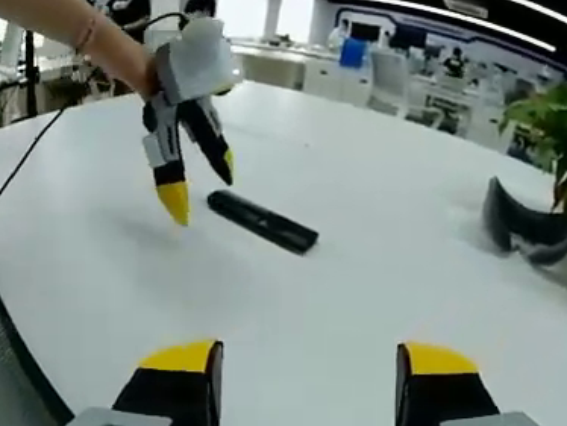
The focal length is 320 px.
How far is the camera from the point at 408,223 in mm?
426

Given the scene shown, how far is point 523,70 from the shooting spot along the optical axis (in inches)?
148.09

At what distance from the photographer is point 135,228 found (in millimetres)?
343

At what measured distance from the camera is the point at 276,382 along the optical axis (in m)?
0.21

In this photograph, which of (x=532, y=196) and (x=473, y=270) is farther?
(x=532, y=196)

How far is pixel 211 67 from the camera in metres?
0.27

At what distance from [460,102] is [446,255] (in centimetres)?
259.6

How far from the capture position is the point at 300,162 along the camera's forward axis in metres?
0.57

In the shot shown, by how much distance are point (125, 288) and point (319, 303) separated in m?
0.18

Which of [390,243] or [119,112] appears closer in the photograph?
[390,243]

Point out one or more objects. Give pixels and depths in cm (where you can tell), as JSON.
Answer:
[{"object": "cable", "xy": [26, 155]}, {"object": "remote control", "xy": [261, 222], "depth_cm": 36.9}]

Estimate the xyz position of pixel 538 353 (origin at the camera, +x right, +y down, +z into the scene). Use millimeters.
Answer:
(254, 152, 224)

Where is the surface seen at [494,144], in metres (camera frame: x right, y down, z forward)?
(1.704, -0.528, 2.127)

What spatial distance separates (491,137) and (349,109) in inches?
72.69

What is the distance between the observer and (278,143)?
63.9 cm

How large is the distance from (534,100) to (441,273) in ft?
1.28

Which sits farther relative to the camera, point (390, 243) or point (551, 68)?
point (551, 68)

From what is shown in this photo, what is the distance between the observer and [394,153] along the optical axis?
2.249 feet
